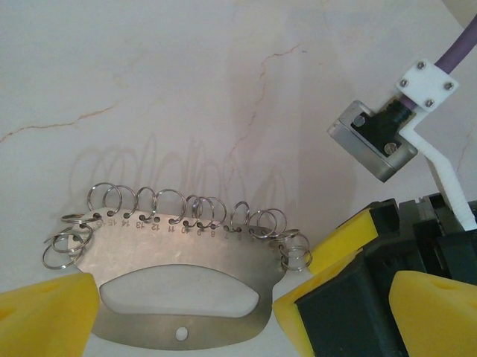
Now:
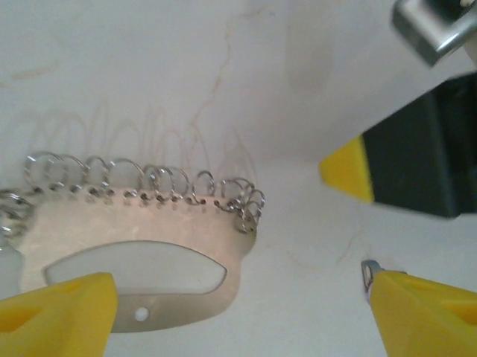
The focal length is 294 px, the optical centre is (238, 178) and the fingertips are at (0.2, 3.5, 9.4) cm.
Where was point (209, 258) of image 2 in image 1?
[243, 283]
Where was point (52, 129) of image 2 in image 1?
[110, 162]
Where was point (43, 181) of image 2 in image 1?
[101, 208]
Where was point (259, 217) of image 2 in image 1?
[291, 246]
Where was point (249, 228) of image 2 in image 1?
[281, 256]
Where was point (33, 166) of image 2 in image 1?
[93, 194]
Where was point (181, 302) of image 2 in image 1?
[217, 324]
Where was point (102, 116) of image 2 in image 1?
[151, 150]
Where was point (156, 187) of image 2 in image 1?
[197, 215]
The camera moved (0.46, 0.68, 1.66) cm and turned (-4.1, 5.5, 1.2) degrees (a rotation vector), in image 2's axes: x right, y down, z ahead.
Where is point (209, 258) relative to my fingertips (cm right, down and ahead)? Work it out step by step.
Match in image 1: (243, 283)
Lens distortion: small
With the camera's turn undone = (243, 283) rotated by (4.1, -5.5, -1.2) degrees = (217, 260)
Shift in x = 217 - 209 = 8 px, too small to triangulate
Depth: about 19.4 cm
Right of the camera = (x - centre x) * depth / focal length = (209 - 238) * 19.4 / 294 = -1.9 cm
Down from the camera = (y - centre y) * depth / focal length = (258 - 178) * 19.4 / 294 = 5.3 cm
From the fingertips = (right, down, depth) - fingertips = (-1.9, 5.3, 19.4) - (0.2, 3.5, 9.4) = (-2.1, 1.8, 10.0) cm
Between the fingers? no
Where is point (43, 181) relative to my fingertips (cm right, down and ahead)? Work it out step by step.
Match in image 1: (101, 208)
Lens distortion: small, but the point shifts too little to triangulate reliably
Depth: about 16.9 cm
Right of the camera: about -11.4 cm
Down from the camera: about 0.2 cm
From the fingertips = (right, down, depth) - fingertips = (-11.4, 0.2, 16.9) - (0.2, 3.5, 9.4) = (-11.6, -3.3, 7.5) cm
Between the fingers? no
